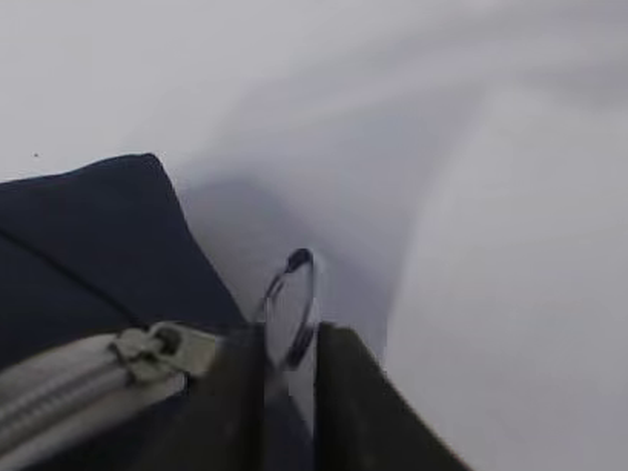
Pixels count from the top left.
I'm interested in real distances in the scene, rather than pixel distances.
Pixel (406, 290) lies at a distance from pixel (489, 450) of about 5.2 centimeters.
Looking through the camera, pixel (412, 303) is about 23.6 centimeters away.
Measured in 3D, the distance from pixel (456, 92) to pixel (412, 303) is 7.0 centimeters.
